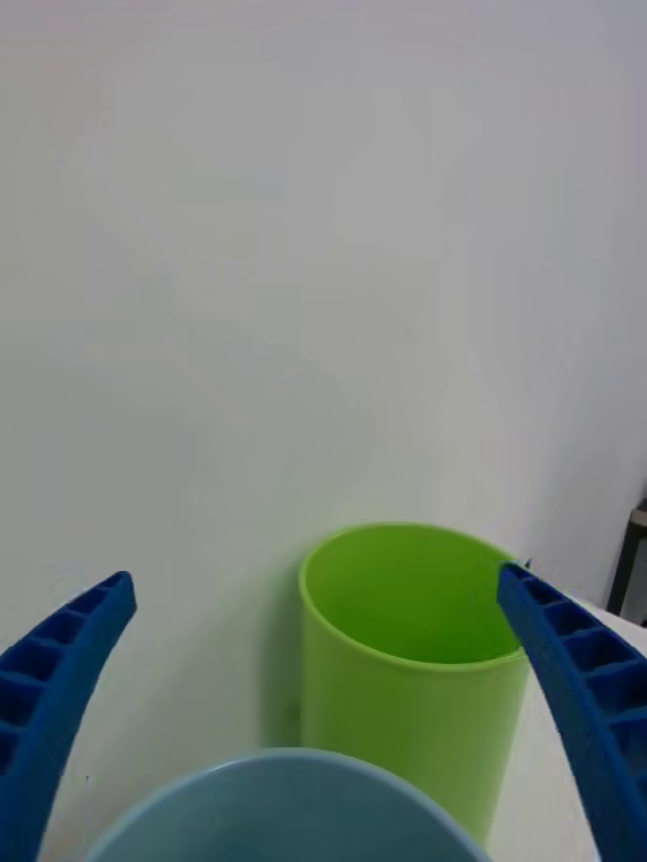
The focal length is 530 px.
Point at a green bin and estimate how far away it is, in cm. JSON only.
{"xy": [445, 678], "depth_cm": 28.9}
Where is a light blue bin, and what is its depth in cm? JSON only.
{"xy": [275, 803], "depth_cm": 22.6}
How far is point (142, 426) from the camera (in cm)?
27.5
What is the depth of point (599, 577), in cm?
109.3
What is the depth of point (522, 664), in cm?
31.4
